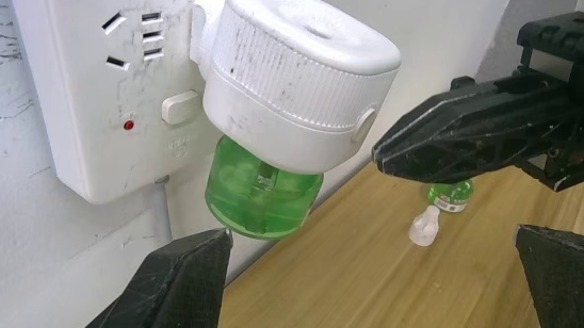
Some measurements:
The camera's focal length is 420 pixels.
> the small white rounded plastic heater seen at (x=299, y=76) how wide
About 0.055 m
